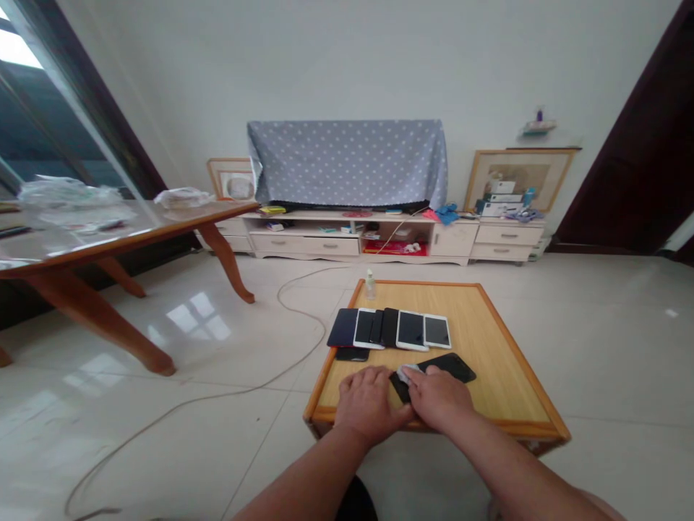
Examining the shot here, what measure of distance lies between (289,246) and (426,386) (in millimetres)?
1894

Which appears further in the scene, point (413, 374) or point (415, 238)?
point (415, 238)

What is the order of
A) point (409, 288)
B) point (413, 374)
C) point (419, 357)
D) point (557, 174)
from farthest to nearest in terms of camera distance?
point (557, 174)
point (409, 288)
point (419, 357)
point (413, 374)

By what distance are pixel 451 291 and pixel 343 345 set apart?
42.5cm

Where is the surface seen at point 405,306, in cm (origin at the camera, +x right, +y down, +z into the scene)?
(17.7, 18.0, 65.0)

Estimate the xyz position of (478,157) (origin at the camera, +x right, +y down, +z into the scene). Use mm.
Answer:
(993, -1021, 1623)

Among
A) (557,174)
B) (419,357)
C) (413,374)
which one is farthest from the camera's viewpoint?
(557,174)

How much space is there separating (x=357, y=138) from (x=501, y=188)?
111.4 centimetres

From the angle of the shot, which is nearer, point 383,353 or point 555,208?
point 383,353

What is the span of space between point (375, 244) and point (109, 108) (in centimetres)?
222.7

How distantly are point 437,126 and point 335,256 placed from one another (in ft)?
4.525

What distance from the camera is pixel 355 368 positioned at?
48.2cm

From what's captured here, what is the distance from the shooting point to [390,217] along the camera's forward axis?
176.0 cm

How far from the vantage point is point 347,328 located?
57.3 centimetres

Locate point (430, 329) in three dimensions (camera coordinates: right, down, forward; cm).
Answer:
(21.4, 23.0, 54.2)

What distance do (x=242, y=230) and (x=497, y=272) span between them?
2.221m

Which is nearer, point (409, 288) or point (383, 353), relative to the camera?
point (383, 353)

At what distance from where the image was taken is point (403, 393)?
0.402 m

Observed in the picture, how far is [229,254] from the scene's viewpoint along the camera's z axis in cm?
134.2

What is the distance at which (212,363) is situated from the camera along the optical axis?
3.734 ft

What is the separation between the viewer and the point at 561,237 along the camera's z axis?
1752 mm

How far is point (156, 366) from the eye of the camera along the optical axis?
1.081 metres

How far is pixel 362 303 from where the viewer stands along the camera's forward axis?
2.276 feet
